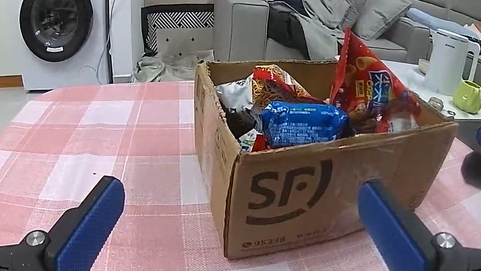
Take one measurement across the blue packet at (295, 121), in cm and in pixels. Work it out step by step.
Real size ~ 6.8 cm
Edges: (261, 126), (347, 115)
Size in the image = sqrt((347 - 261)**2 + (126 - 115)**2) = 87 px
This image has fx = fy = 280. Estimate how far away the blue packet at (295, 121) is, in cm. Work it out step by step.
Depth = focal length * real size / size in the image = 280 * 6.8 / 87 = 21.9 cm
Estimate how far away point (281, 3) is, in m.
1.856
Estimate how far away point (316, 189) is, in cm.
20.3
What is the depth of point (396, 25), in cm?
198.6
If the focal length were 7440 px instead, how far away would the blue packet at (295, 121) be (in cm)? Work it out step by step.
Depth = focal length * real size / size in the image = 7440 * 6.8 / 87 = 581.5 cm
